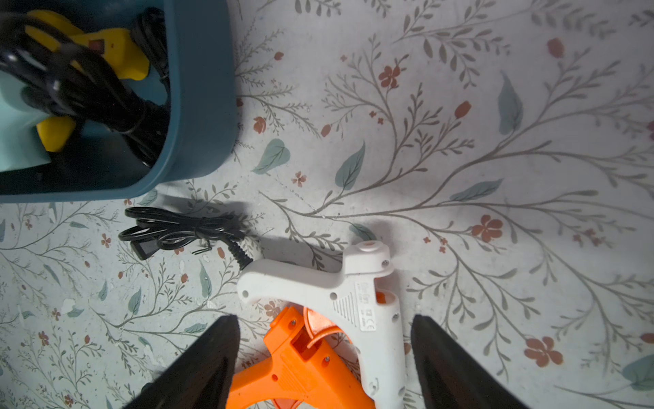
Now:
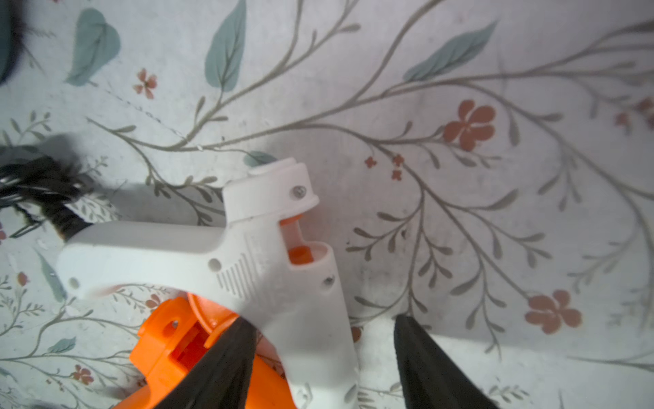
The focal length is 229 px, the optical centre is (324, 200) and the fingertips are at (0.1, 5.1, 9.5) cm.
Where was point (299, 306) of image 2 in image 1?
[378, 329]
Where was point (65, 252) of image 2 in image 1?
[245, 275]
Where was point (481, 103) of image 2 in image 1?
[494, 217]
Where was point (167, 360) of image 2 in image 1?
[289, 345]
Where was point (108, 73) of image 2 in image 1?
[278, 170]
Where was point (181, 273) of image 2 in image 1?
[313, 298]
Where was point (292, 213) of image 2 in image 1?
[381, 275]
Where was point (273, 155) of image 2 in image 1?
[367, 227]
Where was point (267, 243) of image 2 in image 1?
[365, 289]
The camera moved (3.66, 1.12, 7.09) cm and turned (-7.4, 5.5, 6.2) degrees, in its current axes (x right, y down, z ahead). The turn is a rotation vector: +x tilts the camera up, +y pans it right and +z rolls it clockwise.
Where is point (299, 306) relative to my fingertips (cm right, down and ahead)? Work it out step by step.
Same point in image 1: (378, 329)
Lens distortion: small
Corrected for the turn = (378, 329) rotated by (7.4, -5.5, -6.2) degrees = (364, 286)
Disparity in x = 364 - 299 = 65 px
Pixels from centre = 364 - 324 = 40 px
Depth = (focal length · move right - pixels from centre · move ahead) / disparity = (229 · 3.66 - 40 · 7.09) / 65 = (838.14 - 283.6) / 65 = 554.54 / 65 = 8.5 cm
Right of the camera ≈ -0.9 cm
Down from the camera ≈ 3.7 cm
From the fingertips = (right, down, depth) - fingertips = (-0.9, 3.7, 8.5) - (0.1, 5.1, 9.5) = (-1.0, -1.4, -1.0) cm
If I closed now, would that point be between the fingertips? maybe
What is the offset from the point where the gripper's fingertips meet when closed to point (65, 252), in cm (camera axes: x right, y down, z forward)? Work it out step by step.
Same point in image 1: (245, 275)
Lens distortion: small
Corrected for the turn = (245, 275) rotated by (7.4, -5.5, -6.2) degrees = (230, 255)
Disparity in x = 230 - 65 = 165 px
Pixels from centre = 230 - 324 = -94 px
Depth = (focal length · move right - pixels from centre · move ahead) / disparity = (229 · 3.66 - (-94) · 7.09) / 165 = (838.14 - (-666.46)) / 165 = 1504.6 / 165 = 9.1 cm
Right of the camera ≈ -10.3 cm
Down from the camera ≈ 1.9 cm
From the fingertips = (right, down, depth) - fingertips = (-10.3, 1.9, 9.1) - (0.1, 5.1, 9.5) = (-10.4, -3.2, -0.4) cm
If I closed now, would that point be between the fingertips? no
